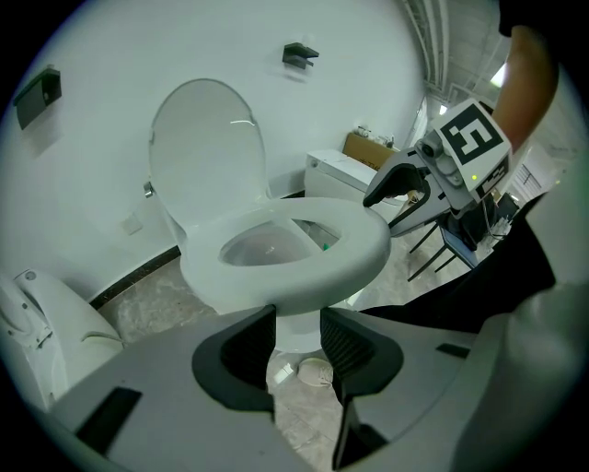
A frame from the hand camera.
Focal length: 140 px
Question: depth of the spot at pixel (247, 163)
In cm, please. Digits only.
Answer: 41.4

Question: Is the spot at pixel (187, 191) or is the spot at pixel (378, 144) the farther one from the camera?
Answer: spot at pixel (378, 144)

Question: how far is the spot at pixel (247, 163) from the spot at pixel (240, 144) in real life
In cm, please. Digits only.
Answer: 6.5

Question: Distance from camera to the spot at pixel (230, 143): does it exceed 20 cm? Answer yes or no.
Answer: yes

Question: Estimate the real-world distance between the spot at pixel (402, 298) and the spot at pixel (230, 143). In cm, please. Digits only.
Answer: 126.1

Question: For this image, determine the depth of the spot at pixel (292, 171). In cm, please. Digits only.
Answer: 101.8

Question: What's the 3D distance the spot at pixel (292, 171) to the spot at pixel (187, 191)? In cm, please. Digits only.
Answer: 84.4

